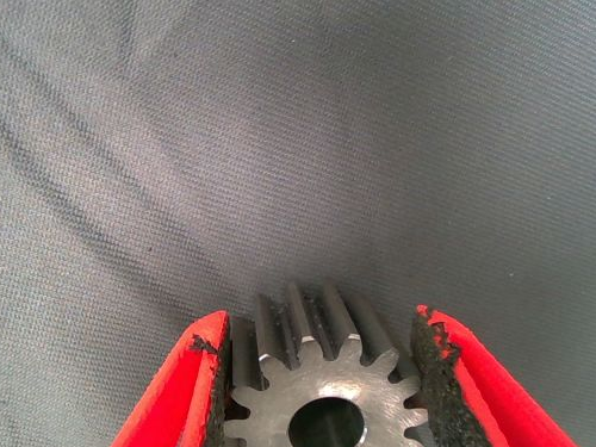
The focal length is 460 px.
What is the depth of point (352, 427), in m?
0.086
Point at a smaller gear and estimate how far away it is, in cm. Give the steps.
Position in the image: (323, 407)
Edges: (234, 389), (417, 389)
Apparent size = 417 − 234 = 183 px
Physical size ≈ 3.3 cm
Depth = focal length × physical size / apparent size = 460 × 3.3 / 183 = 8.3 cm
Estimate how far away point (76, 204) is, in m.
0.097
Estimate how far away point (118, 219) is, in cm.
9.9
